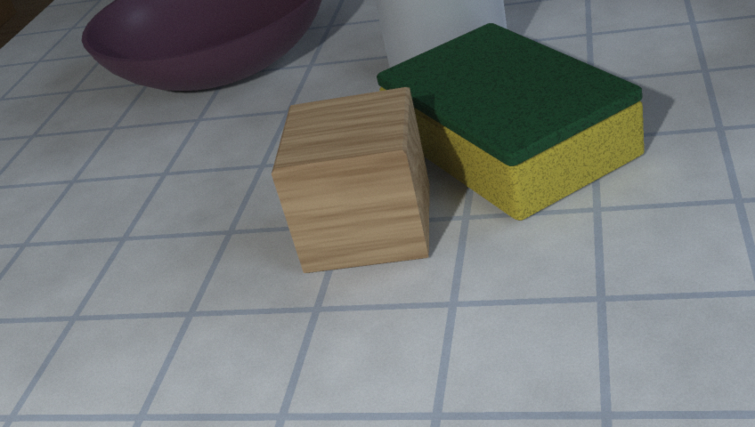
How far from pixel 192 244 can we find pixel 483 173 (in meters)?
0.135

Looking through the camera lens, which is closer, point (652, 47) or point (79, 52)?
point (652, 47)

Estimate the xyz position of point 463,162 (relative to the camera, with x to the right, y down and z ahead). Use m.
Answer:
(0.037, -0.022, 0.383)

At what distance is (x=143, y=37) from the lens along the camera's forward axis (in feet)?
1.896

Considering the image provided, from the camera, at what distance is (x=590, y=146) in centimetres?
36.5

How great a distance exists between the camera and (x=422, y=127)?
40.5 centimetres

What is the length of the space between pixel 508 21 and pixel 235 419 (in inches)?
12.23

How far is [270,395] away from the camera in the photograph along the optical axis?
12.38 inches

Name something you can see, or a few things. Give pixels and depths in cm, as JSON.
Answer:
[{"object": "sponge", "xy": [519, 117], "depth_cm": 36.7}, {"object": "cube", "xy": [353, 181], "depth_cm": 33.8}]

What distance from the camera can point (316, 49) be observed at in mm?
548

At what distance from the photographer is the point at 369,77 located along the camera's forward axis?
501 mm

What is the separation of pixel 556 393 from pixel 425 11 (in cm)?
22.5

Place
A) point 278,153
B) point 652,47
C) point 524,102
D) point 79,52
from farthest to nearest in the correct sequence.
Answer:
point 79,52
point 652,47
point 524,102
point 278,153

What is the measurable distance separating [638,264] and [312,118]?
14.1 centimetres

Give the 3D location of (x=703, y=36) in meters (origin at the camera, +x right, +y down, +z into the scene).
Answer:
(0.169, -0.092, 0.461)

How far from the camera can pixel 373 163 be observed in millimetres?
332

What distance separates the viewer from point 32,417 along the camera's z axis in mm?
330
